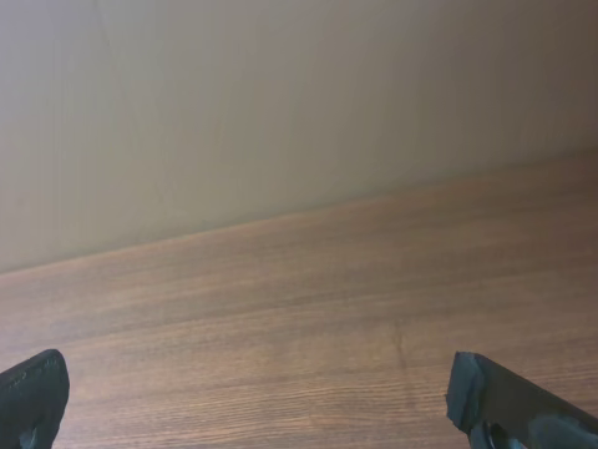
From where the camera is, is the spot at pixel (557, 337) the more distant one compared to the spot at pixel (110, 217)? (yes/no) No
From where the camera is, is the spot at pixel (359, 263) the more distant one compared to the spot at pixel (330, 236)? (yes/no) No
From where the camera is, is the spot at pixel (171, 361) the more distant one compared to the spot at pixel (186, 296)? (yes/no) No
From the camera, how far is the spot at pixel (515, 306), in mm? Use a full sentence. From the lens, the spot at pixel (515, 306) is about 364 mm away.
